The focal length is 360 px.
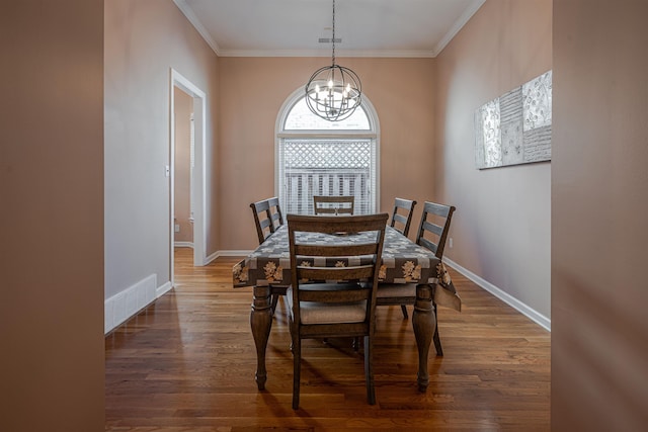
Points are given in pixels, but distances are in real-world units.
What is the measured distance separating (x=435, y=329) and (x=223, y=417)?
1190 mm

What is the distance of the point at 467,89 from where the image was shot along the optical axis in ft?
13.5

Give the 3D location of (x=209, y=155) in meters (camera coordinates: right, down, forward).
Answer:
(-1.54, -0.82, 4.90)

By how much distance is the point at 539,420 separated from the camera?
1610 mm

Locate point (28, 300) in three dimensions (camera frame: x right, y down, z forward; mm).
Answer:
(-633, 182, 782)

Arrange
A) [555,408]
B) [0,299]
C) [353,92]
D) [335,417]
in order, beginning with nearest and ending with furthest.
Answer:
[0,299] → [555,408] → [335,417] → [353,92]

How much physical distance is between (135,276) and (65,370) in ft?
7.27

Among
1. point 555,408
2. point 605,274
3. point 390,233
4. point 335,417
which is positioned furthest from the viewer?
point 390,233

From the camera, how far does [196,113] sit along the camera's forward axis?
467cm

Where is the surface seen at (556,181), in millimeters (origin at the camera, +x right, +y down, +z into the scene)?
(764, -113, 1200)

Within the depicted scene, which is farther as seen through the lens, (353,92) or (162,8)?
(353,92)

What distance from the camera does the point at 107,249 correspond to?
8.28 ft

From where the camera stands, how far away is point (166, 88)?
3.53 metres

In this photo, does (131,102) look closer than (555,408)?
No

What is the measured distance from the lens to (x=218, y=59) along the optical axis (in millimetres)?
5207

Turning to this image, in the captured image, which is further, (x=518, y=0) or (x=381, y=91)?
(x=381, y=91)

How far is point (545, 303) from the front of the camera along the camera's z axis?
8.73 ft

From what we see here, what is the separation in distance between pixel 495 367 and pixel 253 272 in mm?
1468

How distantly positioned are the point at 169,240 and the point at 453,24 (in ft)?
13.2

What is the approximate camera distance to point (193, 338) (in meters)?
2.47

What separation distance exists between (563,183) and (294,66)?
185 inches

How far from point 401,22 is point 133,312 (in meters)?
4.13

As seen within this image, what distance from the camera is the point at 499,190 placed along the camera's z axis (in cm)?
337
